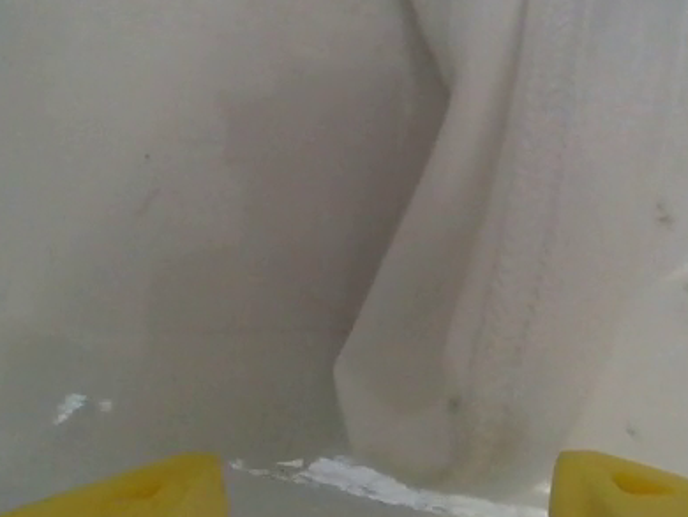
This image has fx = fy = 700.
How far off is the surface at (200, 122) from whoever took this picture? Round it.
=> Close to 11 cm.
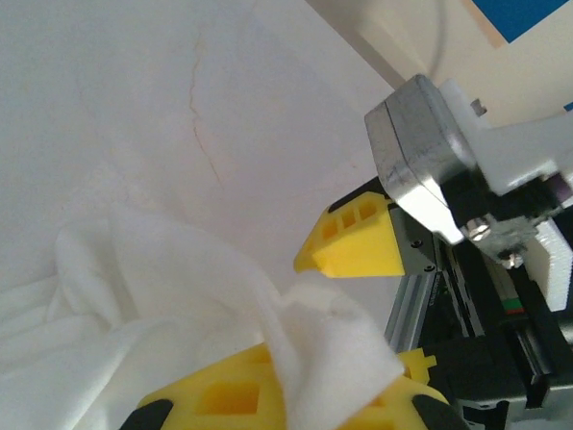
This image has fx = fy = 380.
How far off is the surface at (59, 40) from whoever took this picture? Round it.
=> Close to 31 cm.
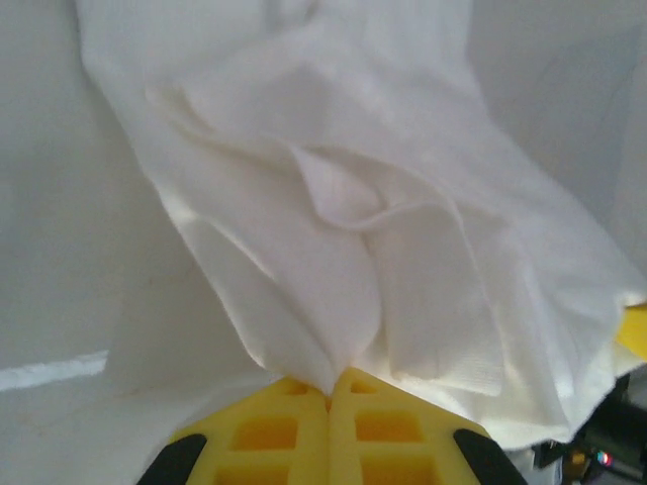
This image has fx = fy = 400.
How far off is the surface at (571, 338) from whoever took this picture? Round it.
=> Close to 17 cm.
